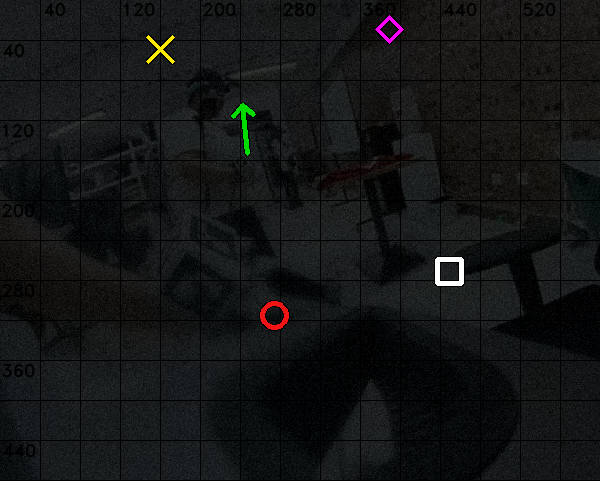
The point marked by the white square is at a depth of 5 feet.
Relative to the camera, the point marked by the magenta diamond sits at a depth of 6 feet.
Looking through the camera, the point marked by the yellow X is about 8 feet away.
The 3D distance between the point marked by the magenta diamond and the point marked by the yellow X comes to 9 feet.
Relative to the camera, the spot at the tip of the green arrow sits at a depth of 16 feet.
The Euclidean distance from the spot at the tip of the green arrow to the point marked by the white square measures 16 feet.
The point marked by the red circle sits 1 foot from the camera.
